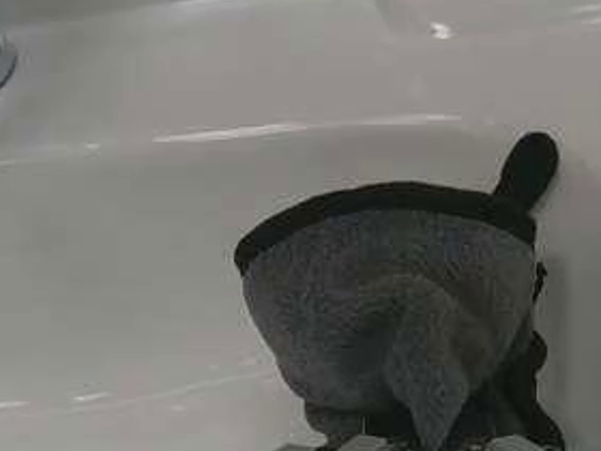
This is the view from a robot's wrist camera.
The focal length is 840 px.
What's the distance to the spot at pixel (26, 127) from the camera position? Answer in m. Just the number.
0.343
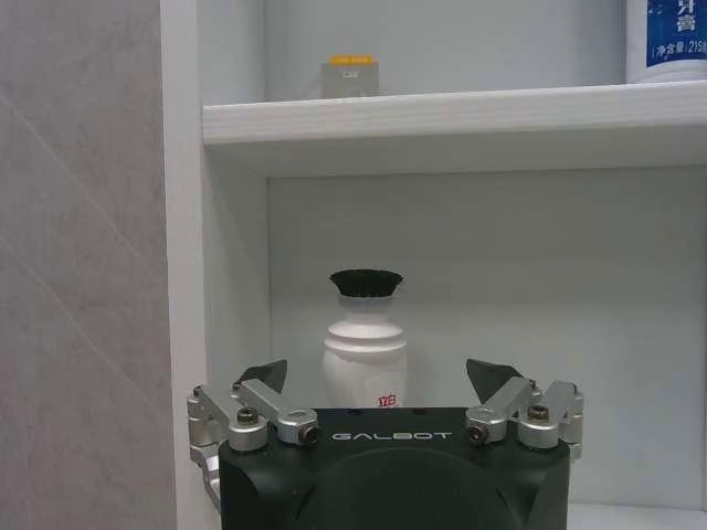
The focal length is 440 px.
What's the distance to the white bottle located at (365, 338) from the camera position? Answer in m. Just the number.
0.199
